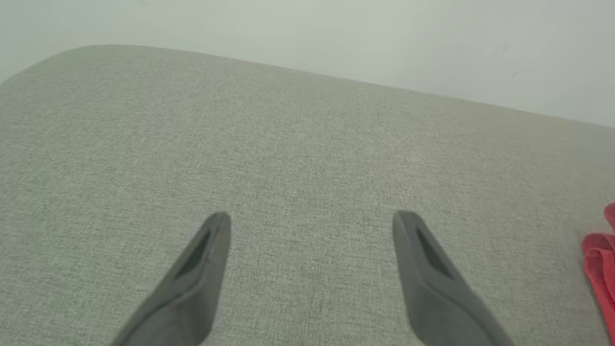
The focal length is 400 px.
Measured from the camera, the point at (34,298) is 19.5 cm away.
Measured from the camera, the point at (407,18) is 59.2 cm away.
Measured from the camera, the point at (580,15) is 57.0 cm away.
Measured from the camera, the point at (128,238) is 22.8 cm away.
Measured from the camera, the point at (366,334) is 20.0 cm away.
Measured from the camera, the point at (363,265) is 23.2 cm away.
